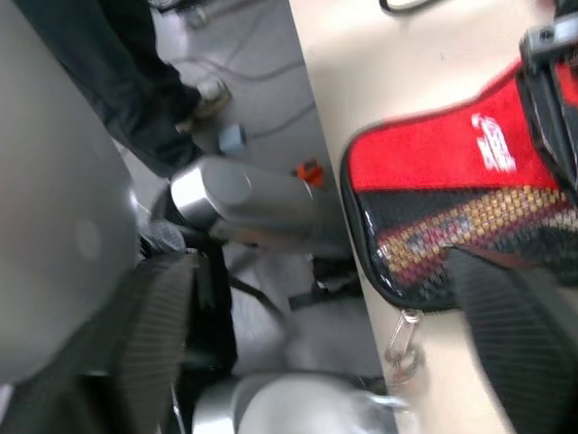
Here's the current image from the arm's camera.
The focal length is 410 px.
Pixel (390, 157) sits 240 millimeters from the camera.
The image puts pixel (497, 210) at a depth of 209 millimeters.
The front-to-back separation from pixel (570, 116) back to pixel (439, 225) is 35 millimeters.
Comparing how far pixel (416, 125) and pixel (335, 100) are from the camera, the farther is pixel (335, 100).
